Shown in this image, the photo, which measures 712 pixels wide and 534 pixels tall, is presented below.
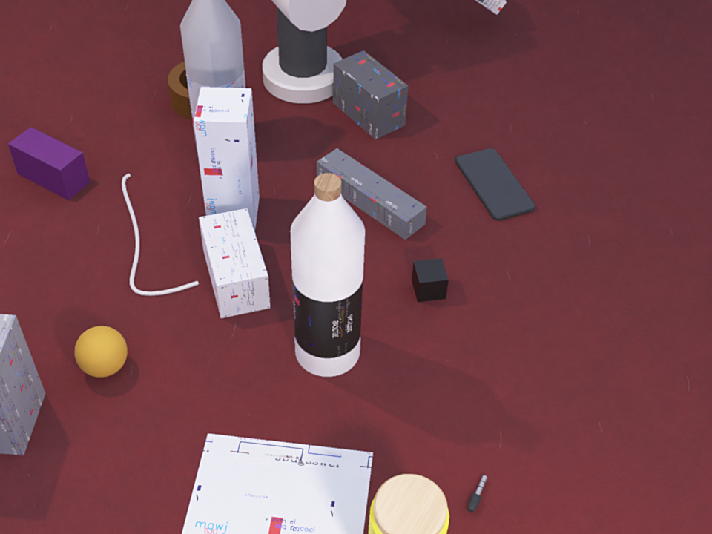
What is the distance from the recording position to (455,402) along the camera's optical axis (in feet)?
4.126

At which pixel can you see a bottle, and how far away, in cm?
(327, 280), 113.7 cm

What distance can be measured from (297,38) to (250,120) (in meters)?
0.309

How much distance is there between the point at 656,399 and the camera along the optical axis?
1.268 m

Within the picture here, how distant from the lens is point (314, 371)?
127.8 centimetres

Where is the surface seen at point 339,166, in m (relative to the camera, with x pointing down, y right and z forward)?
(-0.157, -0.026, 1.501)

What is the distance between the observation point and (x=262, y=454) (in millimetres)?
1199

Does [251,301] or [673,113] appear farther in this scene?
[673,113]

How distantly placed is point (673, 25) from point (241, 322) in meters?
1.073

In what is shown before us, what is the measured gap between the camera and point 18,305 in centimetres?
135.0

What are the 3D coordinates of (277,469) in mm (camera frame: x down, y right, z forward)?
(250, -97, 1185)

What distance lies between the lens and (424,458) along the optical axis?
47.25 inches

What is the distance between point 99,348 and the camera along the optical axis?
1.226 m

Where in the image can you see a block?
(49,162)

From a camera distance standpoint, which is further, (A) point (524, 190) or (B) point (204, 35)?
(A) point (524, 190)

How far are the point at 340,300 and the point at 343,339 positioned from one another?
0.265 ft

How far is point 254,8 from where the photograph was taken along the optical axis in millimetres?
1859

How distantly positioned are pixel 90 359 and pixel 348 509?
37.8 cm

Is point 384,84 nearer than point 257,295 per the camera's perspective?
No
